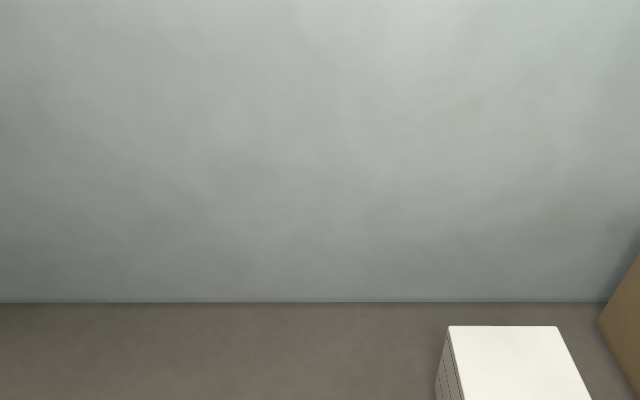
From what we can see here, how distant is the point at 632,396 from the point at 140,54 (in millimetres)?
1965

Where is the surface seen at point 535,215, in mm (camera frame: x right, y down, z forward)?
(770, 55, 1368)

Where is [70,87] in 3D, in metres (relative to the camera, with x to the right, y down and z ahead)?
(-0.753, -0.339, 1.156)

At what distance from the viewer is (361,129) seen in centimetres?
119.1

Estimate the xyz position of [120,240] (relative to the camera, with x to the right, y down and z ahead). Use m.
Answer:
(-0.819, 0.166, 1.572)

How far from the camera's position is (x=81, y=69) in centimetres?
111.8

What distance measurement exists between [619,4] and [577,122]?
320mm

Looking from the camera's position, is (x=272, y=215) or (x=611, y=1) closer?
(x=611, y=1)

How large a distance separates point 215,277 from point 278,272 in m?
0.288

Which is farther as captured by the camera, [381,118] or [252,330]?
[252,330]

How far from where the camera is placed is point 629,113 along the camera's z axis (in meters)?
1.110

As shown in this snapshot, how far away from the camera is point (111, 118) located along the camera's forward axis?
47.84 inches

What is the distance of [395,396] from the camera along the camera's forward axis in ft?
4.625

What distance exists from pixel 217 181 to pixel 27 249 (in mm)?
977

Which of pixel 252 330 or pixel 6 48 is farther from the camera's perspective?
pixel 252 330

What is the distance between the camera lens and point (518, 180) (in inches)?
50.31

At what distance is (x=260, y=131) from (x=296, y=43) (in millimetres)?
300

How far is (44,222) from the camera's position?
1530 mm

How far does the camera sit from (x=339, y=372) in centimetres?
149.6

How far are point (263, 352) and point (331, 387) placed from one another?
31.8 cm

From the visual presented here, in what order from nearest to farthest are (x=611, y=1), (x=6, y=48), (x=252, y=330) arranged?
(x=611, y=1), (x=6, y=48), (x=252, y=330)

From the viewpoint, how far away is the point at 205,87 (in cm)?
113.2

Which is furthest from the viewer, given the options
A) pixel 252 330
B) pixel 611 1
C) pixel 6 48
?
pixel 252 330
